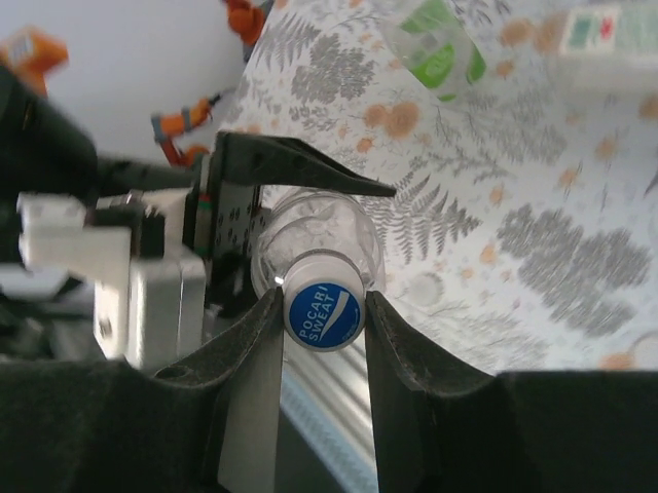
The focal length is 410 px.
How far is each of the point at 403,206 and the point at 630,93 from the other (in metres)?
0.23

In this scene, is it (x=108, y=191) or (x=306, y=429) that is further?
(x=108, y=191)

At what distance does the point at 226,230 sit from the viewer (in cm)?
20.0

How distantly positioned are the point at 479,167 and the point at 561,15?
0.16 metres

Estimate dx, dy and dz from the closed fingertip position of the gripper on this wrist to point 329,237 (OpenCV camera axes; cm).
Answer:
(0.1, -2.2, 3.3)

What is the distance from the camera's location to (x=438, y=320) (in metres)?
0.41

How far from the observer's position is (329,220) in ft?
0.63

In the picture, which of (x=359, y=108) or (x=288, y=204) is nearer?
(x=288, y=204)

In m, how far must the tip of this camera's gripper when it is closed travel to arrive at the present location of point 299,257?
0.02

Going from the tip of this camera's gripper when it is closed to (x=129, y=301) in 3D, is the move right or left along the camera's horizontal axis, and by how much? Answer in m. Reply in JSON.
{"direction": "left", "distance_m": 0.069}

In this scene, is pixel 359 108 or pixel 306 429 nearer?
pixel 306 429

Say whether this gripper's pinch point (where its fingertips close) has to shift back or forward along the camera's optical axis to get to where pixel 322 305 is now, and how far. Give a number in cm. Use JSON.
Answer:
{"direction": "back", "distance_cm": 2.7}

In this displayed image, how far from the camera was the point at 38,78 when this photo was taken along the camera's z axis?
1.915 ft

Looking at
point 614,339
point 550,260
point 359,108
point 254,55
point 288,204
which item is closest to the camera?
point 288,204

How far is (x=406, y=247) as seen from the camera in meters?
0.45

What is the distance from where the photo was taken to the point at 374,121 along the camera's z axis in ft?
1.66

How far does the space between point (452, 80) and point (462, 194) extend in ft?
0.37

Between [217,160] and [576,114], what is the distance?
33.5 cm

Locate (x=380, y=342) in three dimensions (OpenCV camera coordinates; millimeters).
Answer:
(12, 24, 98)

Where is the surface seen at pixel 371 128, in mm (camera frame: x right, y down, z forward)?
(51, -146, 506)

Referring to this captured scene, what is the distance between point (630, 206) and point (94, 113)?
0.73 m

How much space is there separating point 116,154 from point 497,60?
2.029ft

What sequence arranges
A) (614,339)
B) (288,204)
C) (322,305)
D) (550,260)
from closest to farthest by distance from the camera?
(322,305), (288,204), (614,339), (550,260)

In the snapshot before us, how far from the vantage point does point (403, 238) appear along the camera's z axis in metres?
0.45

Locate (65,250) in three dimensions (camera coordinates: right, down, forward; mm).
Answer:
(-82, 2, 124)

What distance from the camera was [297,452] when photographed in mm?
62

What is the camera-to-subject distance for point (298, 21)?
0.64m
